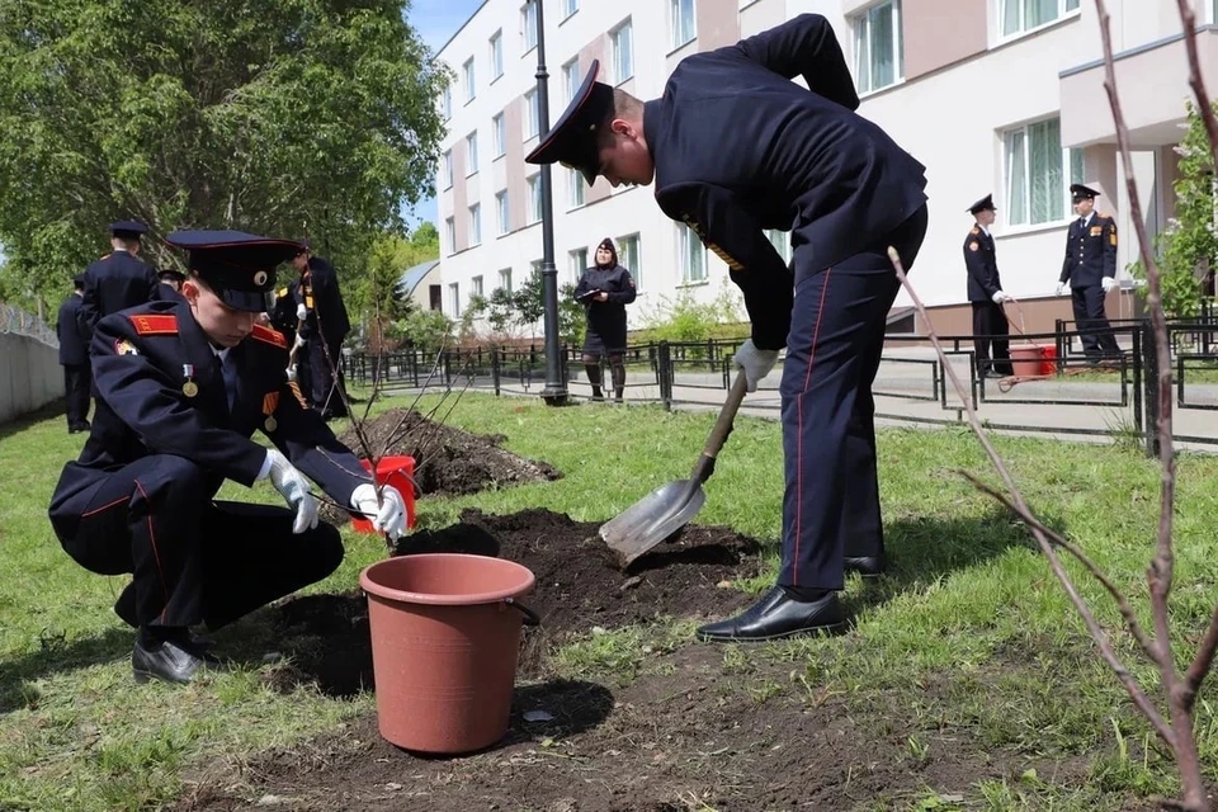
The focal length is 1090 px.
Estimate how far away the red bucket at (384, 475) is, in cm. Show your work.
Opposite edges: (369, 459), (369, 533)
Physical size: about 32.9 cm
Size in the image = 533 - 459 = 74 px
Distance from the camera = focal length * physical size / size in the image = 1090 * 32.9 / 74 = 484.6 cm
